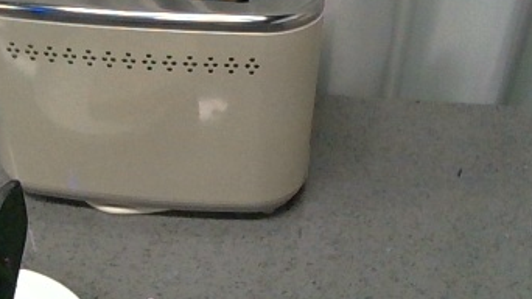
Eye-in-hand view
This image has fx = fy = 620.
If this image were rotated 180 degrees, which side of the gripper would the toaster be on, left or right?

right

Looking at this photo's reflection in a mirror, which side of the picture is the toaster on, right or left?

right

